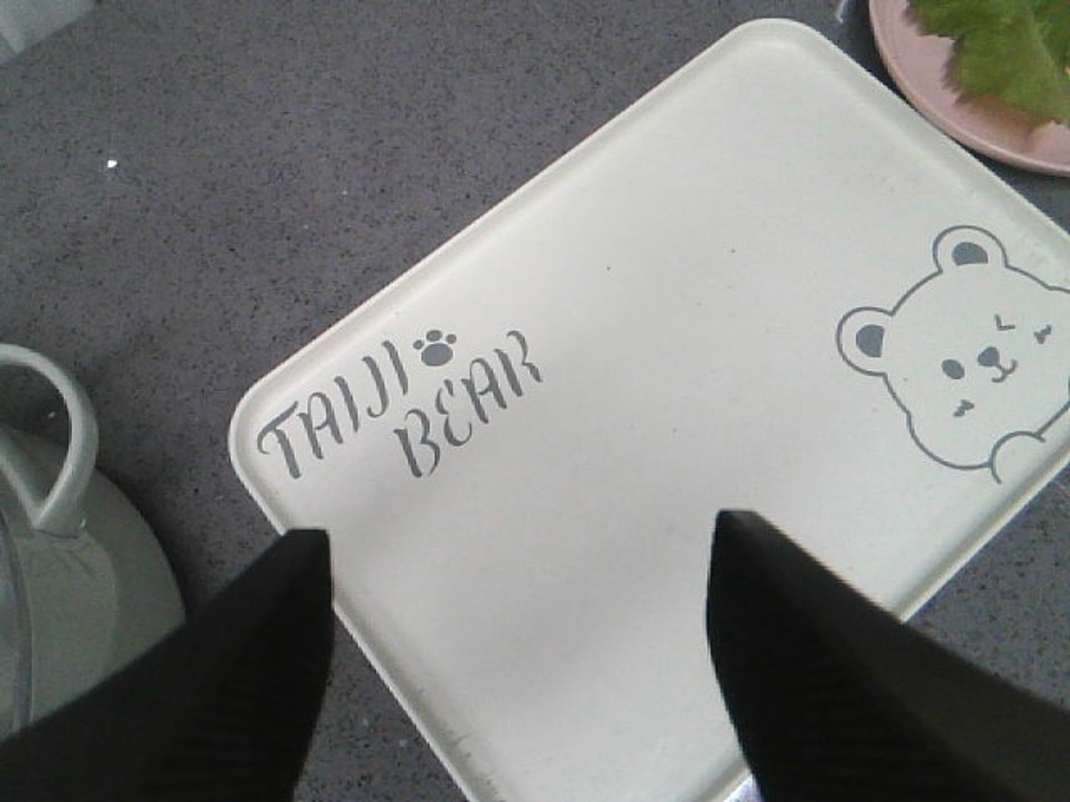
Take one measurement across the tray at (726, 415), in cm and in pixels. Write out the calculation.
Actual span ~ 37.8 cm
Edges: (380, 672), (1020, 199)
Span in the image = sqrt((1020 - 380)**2 + (672 - 199)**2) = 796 px
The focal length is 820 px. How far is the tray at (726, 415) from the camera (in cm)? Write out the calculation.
Distance from the camera = focal length * actual span / span in the image = 820 * 37.8 / 796 = 38.9 cm
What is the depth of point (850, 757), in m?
0.077
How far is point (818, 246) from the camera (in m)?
0.416
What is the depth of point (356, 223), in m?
0.437
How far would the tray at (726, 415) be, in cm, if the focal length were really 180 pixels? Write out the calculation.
Distance from the camera = focal length * actual span / span in the image = 180 * 37.8 / 796 = 8.5 cm
